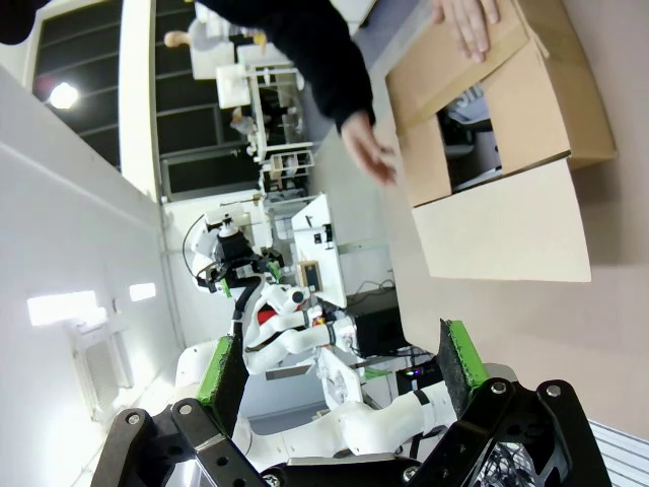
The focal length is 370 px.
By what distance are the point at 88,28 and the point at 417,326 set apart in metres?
6.476

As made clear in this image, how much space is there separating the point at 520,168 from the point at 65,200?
3.113 m

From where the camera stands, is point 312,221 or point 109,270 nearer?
point 312,221

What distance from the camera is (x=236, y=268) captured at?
2.325ft

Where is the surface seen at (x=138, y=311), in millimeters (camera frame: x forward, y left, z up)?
(3747, 2159, -692)

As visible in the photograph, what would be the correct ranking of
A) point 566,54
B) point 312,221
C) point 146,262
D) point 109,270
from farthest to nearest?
point 146,262, point 109,270, point 312,221, point 566,54

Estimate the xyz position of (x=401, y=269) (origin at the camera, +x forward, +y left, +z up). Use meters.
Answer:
(0.952, -0.188, -0.049)

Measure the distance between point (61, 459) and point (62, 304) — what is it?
1.109 meters

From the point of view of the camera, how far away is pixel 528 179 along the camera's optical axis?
13.66 inches

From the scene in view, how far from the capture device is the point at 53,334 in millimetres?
1942

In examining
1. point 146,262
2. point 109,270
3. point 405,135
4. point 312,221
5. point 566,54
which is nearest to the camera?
point 566,54

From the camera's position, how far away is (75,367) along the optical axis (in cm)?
213.5

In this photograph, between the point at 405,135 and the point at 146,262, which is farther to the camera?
the point at 146,262

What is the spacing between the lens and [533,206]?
350 mm

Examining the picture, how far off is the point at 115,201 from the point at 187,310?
2219 mm

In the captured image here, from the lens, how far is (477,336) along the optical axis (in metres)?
0.647

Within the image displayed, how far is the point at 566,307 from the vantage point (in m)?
0.425

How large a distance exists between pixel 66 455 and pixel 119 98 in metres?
4.754

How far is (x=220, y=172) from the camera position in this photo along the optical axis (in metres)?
5.184

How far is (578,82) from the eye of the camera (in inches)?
11.99

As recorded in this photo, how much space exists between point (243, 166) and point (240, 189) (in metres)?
0.335

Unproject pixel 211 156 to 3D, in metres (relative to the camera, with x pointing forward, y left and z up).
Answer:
(5.125, 1.738, 1.385)
